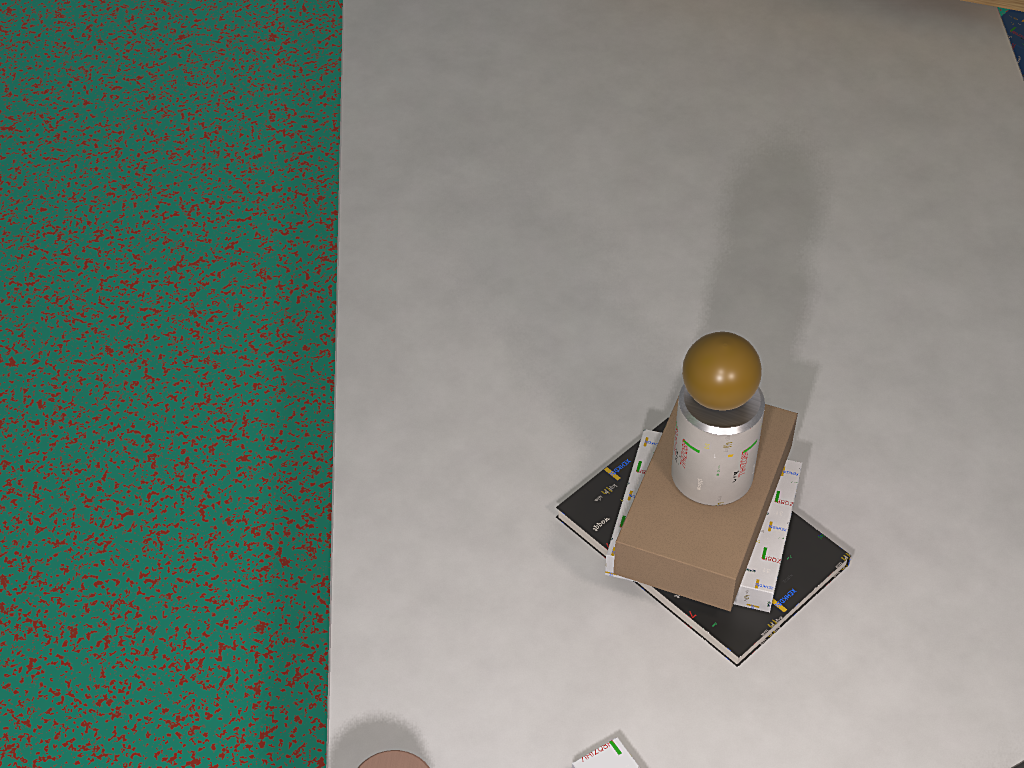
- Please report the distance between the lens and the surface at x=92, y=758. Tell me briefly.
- 2.26 metres.
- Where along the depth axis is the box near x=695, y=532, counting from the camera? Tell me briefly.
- 1.54 metres, roughly.
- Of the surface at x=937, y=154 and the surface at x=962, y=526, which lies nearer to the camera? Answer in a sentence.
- The surface at x=962, y=526 sits closer.
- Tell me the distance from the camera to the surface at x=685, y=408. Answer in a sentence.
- The depth is 1.49 metres.
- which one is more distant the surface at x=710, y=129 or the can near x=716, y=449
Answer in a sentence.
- That's the surface at x=710, y=129.
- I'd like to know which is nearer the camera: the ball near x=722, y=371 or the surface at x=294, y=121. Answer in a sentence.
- The ball near x=722, y=371 is closest.
